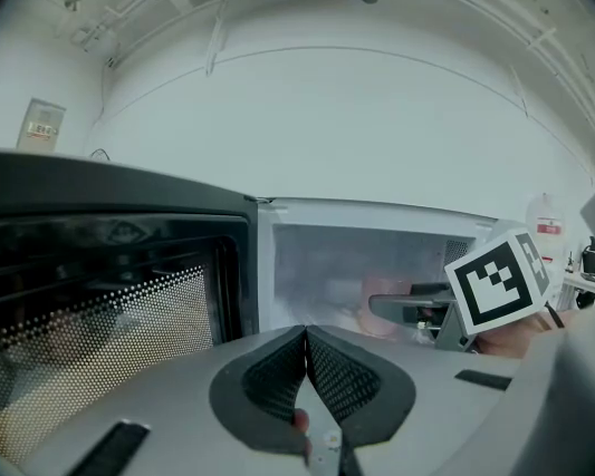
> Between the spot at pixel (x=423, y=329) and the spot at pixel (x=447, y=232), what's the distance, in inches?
~4.7in
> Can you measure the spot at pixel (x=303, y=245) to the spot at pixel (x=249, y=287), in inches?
~11.3in
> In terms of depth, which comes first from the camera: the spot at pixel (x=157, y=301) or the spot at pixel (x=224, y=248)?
The spot at pixel (x=157, y=301)
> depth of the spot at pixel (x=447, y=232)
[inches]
~6.6in
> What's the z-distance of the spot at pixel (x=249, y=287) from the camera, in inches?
~6.7in
